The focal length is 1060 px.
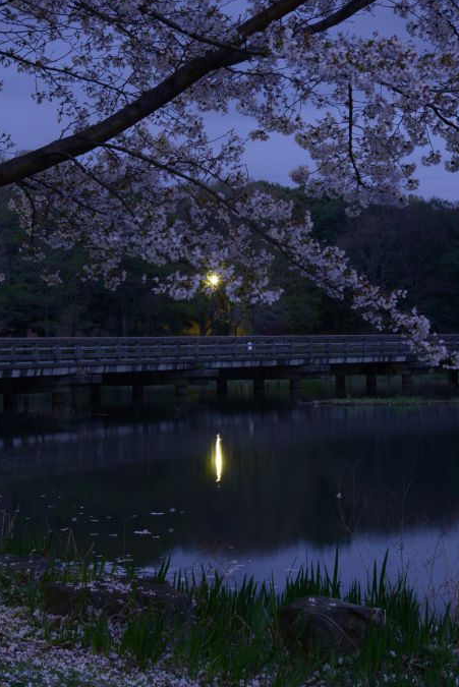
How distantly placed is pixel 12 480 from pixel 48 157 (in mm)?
15922

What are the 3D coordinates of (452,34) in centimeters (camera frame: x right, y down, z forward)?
(184, -256, 877)

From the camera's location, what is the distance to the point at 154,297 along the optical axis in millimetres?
59436

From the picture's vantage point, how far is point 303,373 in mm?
48039

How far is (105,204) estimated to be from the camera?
887cm

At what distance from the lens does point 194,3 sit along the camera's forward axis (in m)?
8.39

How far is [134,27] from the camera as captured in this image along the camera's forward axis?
312 inches

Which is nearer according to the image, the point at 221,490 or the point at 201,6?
the point at 201,6

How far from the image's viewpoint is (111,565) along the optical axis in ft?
42.3

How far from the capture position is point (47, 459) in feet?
85.2

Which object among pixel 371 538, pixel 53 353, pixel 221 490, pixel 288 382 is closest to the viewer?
pixel 371 538

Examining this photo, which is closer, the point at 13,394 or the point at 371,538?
the point at 371,538

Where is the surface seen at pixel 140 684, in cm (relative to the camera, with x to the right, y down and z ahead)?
(-56, 214, 668)

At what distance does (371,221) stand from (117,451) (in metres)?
42.0

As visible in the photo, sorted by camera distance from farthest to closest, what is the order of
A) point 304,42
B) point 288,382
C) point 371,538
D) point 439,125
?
1. point 288,382
2. point 371,538
3. point 439,125
4. point 304,42

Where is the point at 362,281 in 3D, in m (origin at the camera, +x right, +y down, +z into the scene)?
(0.98, -0.46, 7.83)

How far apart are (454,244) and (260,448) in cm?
4646

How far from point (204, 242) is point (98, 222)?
106 cm

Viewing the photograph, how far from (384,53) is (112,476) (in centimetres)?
1731

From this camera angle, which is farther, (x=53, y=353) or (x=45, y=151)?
(x=53, y=353)

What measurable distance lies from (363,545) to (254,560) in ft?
6.47

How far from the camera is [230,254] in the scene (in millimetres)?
8235

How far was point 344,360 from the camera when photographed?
4841 centimetres
